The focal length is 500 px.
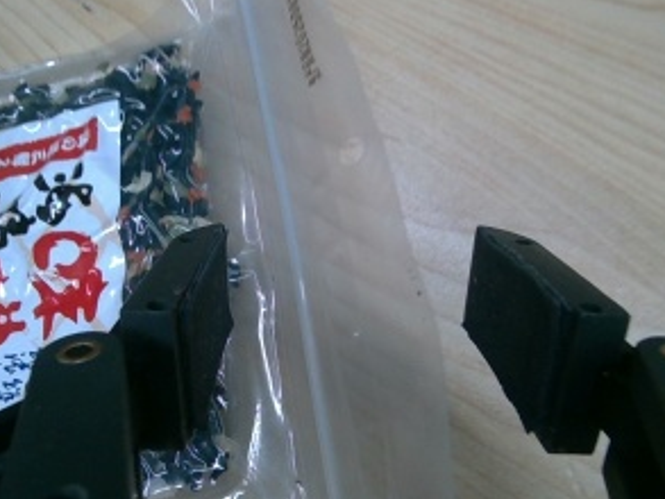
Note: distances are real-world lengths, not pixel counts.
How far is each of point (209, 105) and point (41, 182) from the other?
0.060 metres

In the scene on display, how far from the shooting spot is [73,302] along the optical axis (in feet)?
0.419

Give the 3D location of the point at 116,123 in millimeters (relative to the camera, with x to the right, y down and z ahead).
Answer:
(-66, -39, 148)

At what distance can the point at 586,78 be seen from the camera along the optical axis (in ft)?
0.523

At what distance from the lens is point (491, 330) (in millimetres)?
97

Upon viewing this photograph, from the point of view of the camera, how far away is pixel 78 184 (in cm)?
13.9

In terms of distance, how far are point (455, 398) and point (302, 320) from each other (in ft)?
0.147

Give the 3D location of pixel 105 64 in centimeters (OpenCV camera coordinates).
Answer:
(-8.4, -6.9, 17.7)

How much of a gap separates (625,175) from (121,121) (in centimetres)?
15.0

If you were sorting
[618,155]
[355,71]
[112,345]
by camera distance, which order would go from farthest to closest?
1. [355,71]
2. [618,155]
3. [112,345]

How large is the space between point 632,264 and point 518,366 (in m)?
0.071

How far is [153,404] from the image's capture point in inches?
2.87

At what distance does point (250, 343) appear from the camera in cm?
13.8

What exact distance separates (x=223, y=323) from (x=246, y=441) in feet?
0.157

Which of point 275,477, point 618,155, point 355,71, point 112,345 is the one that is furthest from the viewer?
point 355,71

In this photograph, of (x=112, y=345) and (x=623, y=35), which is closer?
(x=112, y=345)

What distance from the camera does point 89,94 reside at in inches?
6.05

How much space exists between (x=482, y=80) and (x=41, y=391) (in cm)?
15.2

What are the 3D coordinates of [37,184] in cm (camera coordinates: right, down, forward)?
(-8.8, -1.9, 14.1)

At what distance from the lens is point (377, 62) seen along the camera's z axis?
0.169 m

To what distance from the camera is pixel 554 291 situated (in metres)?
0.077

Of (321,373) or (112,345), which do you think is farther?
(321,373)

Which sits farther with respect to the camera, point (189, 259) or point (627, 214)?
point (627, 214)
